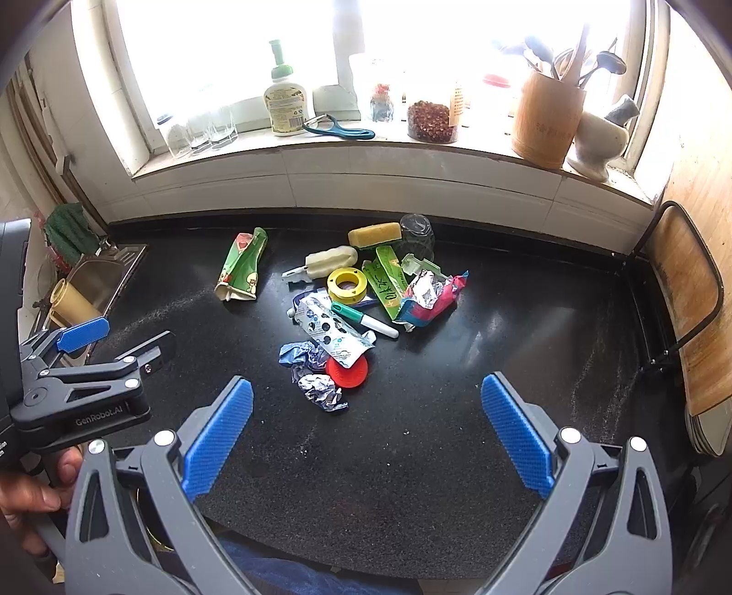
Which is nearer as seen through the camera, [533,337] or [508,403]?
[508,403]

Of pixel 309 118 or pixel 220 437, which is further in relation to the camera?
pixel 309 118

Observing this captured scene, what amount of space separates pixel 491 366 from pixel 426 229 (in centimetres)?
21.0

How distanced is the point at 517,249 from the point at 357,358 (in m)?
0.338

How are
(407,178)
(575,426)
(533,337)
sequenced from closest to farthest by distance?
(575,426), (533,337), (407,178)

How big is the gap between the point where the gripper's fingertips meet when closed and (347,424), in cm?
22.0

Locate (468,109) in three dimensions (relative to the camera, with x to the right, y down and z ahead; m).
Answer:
(0.148, -0.283, 0.327)

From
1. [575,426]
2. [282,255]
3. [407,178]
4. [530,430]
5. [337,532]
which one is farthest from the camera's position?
[282,255]

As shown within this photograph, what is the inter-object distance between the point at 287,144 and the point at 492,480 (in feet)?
1.783

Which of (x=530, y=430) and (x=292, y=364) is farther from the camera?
(x=292, y=364)

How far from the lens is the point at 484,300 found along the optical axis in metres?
0.398

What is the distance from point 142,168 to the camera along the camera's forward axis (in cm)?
46.7

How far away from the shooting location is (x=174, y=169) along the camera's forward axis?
1.409ft

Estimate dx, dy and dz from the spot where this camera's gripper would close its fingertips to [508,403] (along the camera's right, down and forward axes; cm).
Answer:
(5.3, 0.3, -3.4)

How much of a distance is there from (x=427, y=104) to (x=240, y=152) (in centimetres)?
31.0

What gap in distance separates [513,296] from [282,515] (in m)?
0.444

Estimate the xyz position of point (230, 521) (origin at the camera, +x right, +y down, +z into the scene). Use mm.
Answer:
(-174, 280, 243)

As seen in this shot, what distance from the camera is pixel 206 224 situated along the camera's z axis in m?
0.542

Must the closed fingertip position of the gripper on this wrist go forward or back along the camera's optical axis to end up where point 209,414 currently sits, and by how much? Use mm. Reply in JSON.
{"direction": "back", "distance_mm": 45}

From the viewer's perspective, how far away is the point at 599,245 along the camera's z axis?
15.22 inches

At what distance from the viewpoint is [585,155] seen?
28.6cm

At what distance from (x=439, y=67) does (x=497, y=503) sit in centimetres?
56.2

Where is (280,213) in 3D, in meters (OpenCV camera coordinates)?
(-0.162, -0.162, 0.489)

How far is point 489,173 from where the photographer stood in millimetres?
355

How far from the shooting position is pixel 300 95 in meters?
0.337

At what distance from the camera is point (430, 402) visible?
0.325 metres

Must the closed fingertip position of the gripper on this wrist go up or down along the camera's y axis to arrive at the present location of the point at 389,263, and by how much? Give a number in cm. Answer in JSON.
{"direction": "up", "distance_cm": 8.9}
